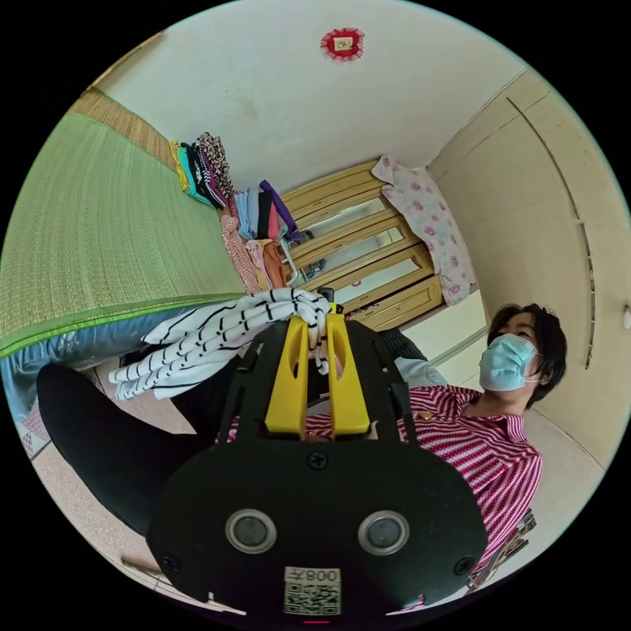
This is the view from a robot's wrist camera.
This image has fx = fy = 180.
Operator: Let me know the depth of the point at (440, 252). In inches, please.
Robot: I'd estimate 60.5 inches.
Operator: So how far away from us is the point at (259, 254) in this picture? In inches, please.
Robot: 53.1 inches from the camera.
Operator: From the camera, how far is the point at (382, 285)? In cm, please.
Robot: I'd estimate 171.1 centimetres.
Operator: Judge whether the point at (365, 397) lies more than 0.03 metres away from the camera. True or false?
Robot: True.
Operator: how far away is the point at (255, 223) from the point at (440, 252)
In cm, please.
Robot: Just about 171.9 centimetres.
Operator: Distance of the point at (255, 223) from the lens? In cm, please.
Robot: Somewhere near 125.0 centimetres.
